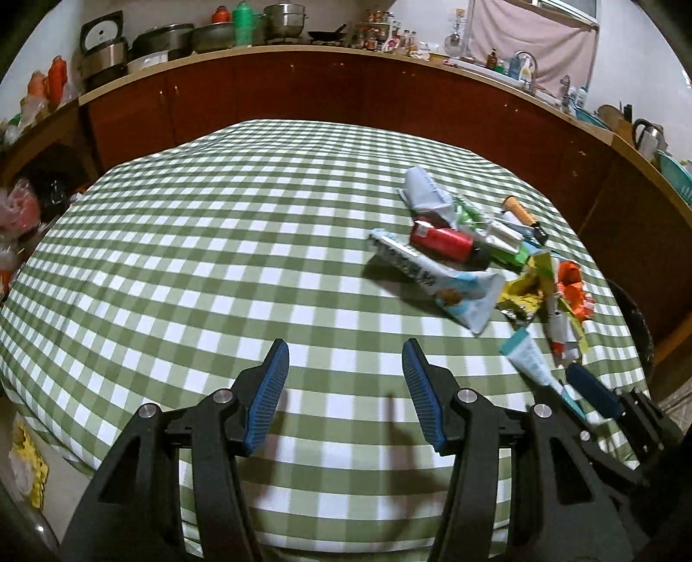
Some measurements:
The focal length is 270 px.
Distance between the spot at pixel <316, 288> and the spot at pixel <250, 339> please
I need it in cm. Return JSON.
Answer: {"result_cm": 6}
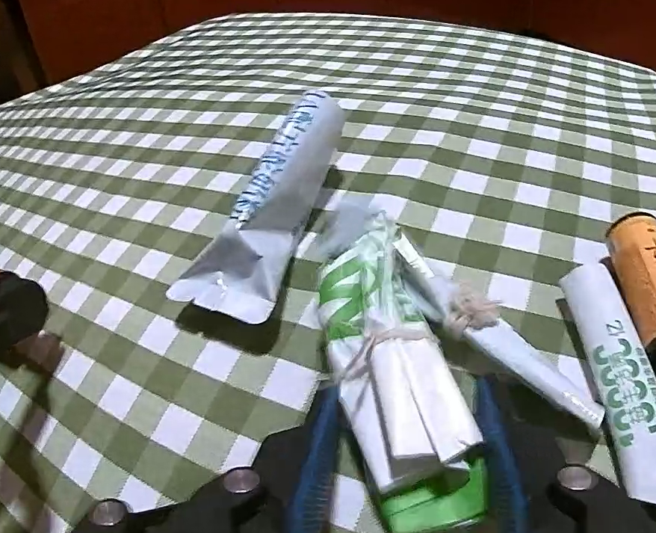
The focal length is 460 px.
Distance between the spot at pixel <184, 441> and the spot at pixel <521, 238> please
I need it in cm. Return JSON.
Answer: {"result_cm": 14}
